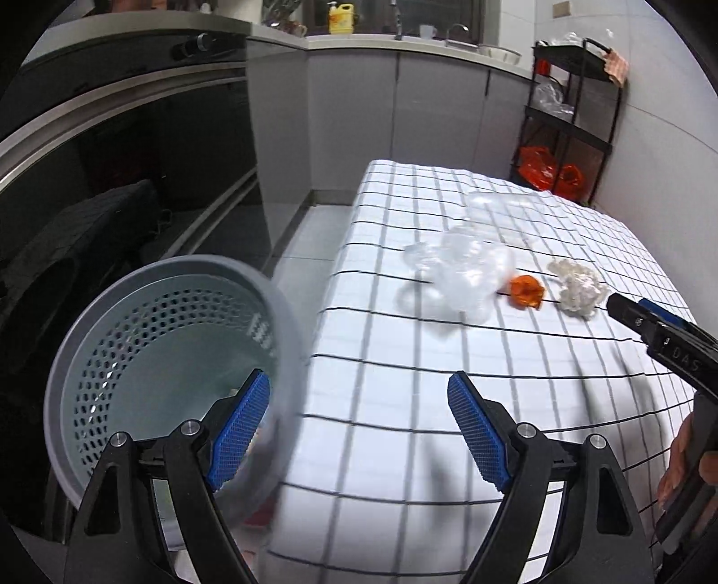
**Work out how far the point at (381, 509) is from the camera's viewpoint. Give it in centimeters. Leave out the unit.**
12.2

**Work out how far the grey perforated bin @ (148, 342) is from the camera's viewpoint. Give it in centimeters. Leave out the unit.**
26.0

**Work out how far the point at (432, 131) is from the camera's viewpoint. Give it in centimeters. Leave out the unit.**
93.0

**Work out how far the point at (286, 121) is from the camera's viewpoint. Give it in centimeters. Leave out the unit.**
75.6

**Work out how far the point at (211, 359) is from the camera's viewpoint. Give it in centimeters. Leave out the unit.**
31.9

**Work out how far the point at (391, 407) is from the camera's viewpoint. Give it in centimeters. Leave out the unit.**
16.9

